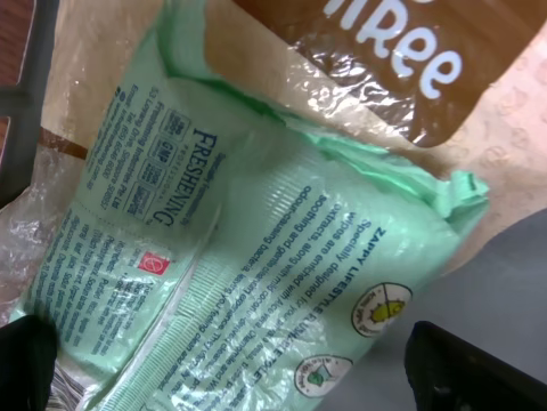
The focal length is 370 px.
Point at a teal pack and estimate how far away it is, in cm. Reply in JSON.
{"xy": [239, 210], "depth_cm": 6.6}
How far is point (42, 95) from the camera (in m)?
0.116
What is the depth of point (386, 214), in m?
0.064
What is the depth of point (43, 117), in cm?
8.2
